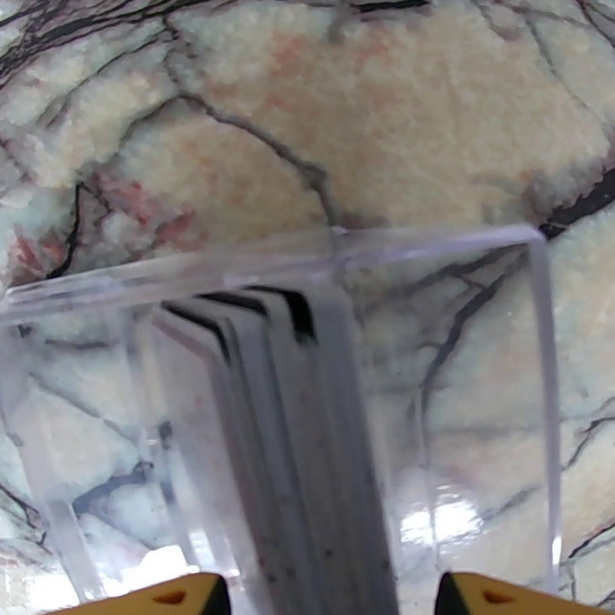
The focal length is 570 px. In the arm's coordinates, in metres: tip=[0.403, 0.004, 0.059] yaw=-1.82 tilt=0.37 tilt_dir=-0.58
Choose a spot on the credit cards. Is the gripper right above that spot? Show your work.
Credit cards: at (325, 429)
Spot straight below the gripper: (352, 555)
Error right in the image ≈ -0.004 m
Error up in the image ≈ 0.026 m
Image right, in the arm's axes = (cos(yaw), sin(yaw)) = (cos(-1.82), sin(-1.82)) = (-0.247, -0.969)
Image up, in the arm's axes = (-sin(yaw), cos(yaw)) = (0.969, -0.247)
Move = error right * image right + error up * image up = -0.004 * (-0.247, -0.969) + 0.026 * (0.969, -0.247) = (0.026, -0.003) m
New position = tip + move = (0.403, 0.004) + (0.026, -0.003) = (0.429, 0.001) m
Length of the move = sqrt(0.026^2 + (-0.003)^2) = 0.026 m
Lined up (within 0.02 m)? 0.026 >= 0.02, so no
